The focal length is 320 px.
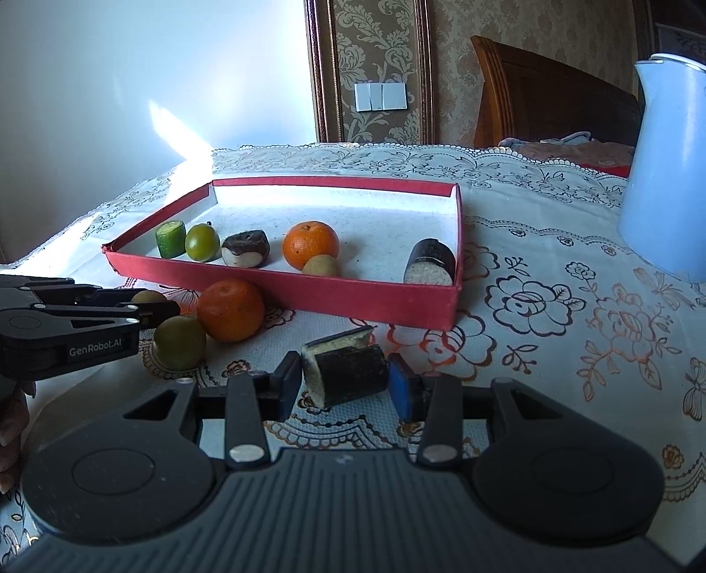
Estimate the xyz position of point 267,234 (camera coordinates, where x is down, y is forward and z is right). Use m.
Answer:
(-0.045, 0.326, -0.076)

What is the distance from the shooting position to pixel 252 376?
0.093 metres

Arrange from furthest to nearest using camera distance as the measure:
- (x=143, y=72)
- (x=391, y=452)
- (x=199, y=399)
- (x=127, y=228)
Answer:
1. (x=143, y=72)
2. (x=127, y=228)
3. (x=199, y=399)
4. (x=391, y=452)

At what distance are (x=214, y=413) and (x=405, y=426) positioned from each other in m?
0.095

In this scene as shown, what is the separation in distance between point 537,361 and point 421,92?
1027 mm

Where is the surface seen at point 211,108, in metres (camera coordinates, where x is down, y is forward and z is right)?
(-0.499, 0.814, -0.385)

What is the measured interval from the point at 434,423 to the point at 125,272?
0.310 m

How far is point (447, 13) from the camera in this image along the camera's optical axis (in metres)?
0.844

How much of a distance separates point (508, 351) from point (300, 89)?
3.027ft

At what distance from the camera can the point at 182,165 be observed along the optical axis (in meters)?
0.715

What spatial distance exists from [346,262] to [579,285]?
0.636 ft

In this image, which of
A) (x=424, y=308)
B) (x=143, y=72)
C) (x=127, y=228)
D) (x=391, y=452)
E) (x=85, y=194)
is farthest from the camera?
(x=85, y=194)

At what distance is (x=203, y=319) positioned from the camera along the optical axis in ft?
0.625

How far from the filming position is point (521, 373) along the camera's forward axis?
0.515 feet

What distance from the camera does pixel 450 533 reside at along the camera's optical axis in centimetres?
3.6

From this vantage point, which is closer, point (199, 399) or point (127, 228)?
point (199, 399)

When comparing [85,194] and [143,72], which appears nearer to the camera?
[143,72]

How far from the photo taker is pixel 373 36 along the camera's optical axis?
79.0 centimetres

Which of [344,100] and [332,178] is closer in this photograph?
[332,178]

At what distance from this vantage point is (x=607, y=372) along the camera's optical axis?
144 millimetres

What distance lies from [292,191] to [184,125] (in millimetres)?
692

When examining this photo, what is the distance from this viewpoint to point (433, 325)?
0.193 metres

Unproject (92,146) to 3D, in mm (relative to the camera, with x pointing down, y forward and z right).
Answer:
(-400, 722, -759)
